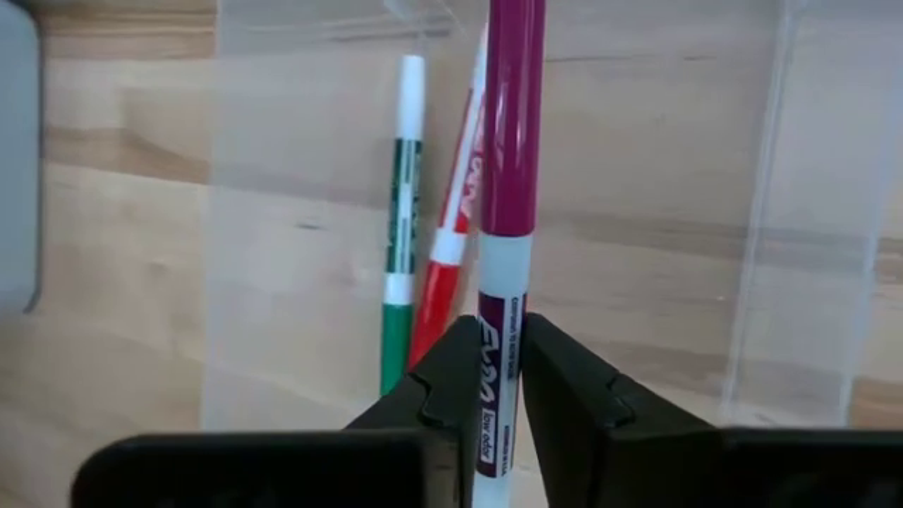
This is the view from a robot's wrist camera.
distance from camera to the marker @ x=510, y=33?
Approximately 8.4 centimetres.
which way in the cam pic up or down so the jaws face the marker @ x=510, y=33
Move up in the image.
